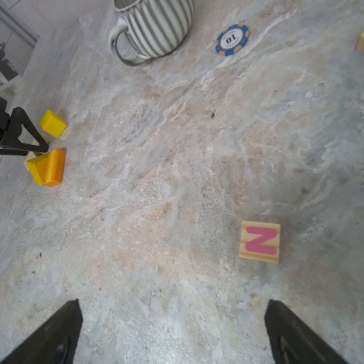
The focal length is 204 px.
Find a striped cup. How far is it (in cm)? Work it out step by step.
Position in the image: (153, 25)
Endpoints: (110, 32), (187, 32)
Apparent size = 187 - 110 = 77 px
True size ≈ 10.0 cm
Depth = focal length × true size / apparent size = 204 × 10.0 / 77 = 26.5 cm
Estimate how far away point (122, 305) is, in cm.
23.1
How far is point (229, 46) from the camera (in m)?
0.25
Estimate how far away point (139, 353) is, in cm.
20.7
